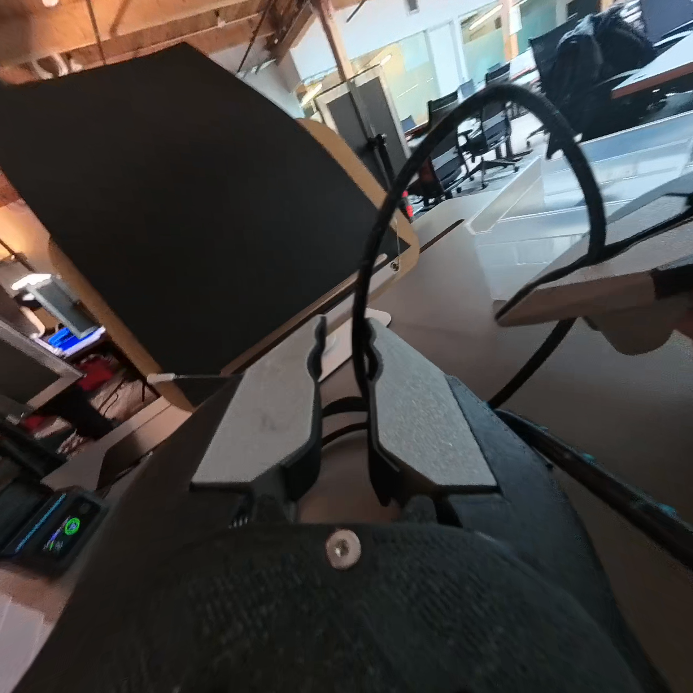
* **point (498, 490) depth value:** 2.5 inches
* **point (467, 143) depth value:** 126.8 inches
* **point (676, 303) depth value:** 5.3 inches
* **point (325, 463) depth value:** 10.7 inches
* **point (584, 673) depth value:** 1.5 inches
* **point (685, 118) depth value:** 11.8 inches
